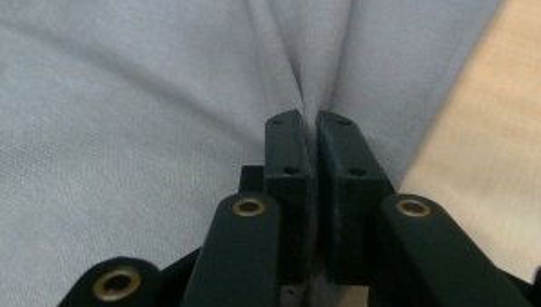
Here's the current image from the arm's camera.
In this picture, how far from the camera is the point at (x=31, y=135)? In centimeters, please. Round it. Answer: Roughly 11 cm from the viewpoint.
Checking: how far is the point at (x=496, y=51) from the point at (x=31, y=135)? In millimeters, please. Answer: Approximately 144 mm.
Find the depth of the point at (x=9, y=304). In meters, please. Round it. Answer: Estimated at 0.09 m.
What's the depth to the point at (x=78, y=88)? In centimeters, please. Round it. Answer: Roughly 12 cm.
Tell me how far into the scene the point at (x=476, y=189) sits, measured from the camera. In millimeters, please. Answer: Its depth is about 110 mm.
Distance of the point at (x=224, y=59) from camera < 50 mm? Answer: Nope
